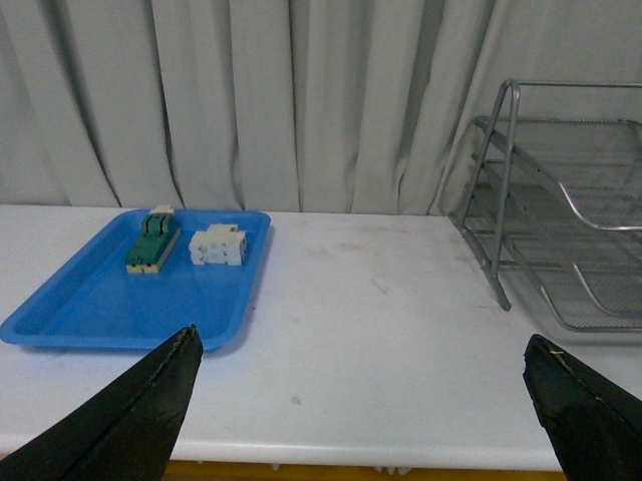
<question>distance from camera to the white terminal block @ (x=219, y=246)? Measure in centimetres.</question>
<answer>Around 59.2 centimeters.</answer>
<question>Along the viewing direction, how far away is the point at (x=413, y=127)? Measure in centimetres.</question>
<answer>Around 66.9 centimeters.</answer>
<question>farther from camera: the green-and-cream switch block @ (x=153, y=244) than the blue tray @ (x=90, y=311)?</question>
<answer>Yep.</answer>
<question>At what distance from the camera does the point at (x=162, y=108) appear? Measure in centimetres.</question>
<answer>Around 65.6 centimeters.</answer>
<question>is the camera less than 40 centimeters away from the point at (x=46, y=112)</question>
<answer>Nope.</answer>
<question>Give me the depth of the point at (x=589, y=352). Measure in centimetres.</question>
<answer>Around 46.3 centimeters.</answer>
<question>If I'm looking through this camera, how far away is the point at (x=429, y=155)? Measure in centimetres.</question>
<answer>Around 67.8 centimeters.</answer>
